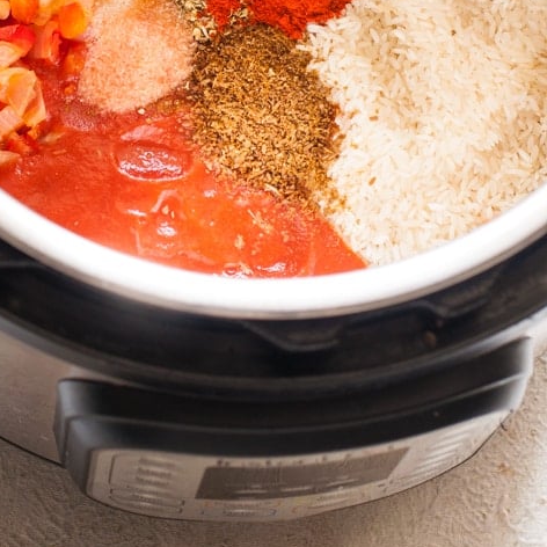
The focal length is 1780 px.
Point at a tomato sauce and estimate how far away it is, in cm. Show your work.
Pixel: (165, 197)
Edge pixels: (33, 148), (359, 267)
Size in the image = √((359 - 33)² + (267 - 148)²) = 347 px
True size ≈ 10.5 cm
Depth = focal length × true size / size in the image = 1780 × 10.5 / 347 = 53.9 cm
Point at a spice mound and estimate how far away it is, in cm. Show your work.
Pixel: (263, 110)
Edge pixels: (221, 34), (314, 201)
Size in the image = √((314 - 221)² + (201 - 34)²) = 191 px
True size ≈ 5.9 cm
Depth = focal length × true size / size in the image = 1780 × 5.9 / 191 = 55.0 cm
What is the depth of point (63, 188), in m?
0.53
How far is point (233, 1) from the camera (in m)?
0.56
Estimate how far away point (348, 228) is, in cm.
53.3
